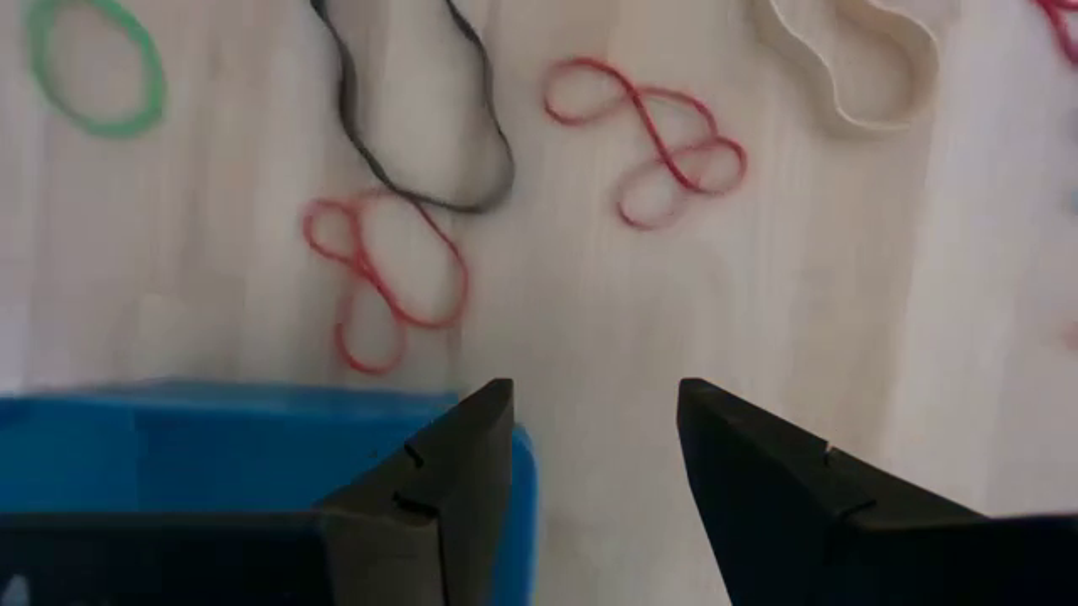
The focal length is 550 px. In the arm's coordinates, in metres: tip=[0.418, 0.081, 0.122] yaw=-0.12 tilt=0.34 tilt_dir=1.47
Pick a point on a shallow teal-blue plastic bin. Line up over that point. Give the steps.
Shallow teal-blue plastic bin: pixel (170, 445)
Going straight down, the gripper lands at: (567, 344)
Gap right in the picture ≈ -0.173 m
Gap up in the picture ≈ -0.045 m
Picture right, in the arm's axes = (cos(yaw), sin(yaw)) = (cos(-0.12), sin(-0.12)) = (0.993, -0.120)
Picture up, in the arm's axes = (-sin(yaw), cos(yaw)) = (0.120, 0.993)
Move = gap right × picture right + gap up × picture up = -0.173 × (0.993, -0.120) + (-0.045) × (0.120, 0.993) = (-0.177, -0.024) m
Goal = tip + move = (0.418, 0.081) + (-0.177, -0.024) = (0.241, 0.057) m
Length of the move = √((-0.177)² + (-0.024)²) = 0.179 m
Lined up before moving (within 0.02 m)? 0.179 ≥ 0.02, so no
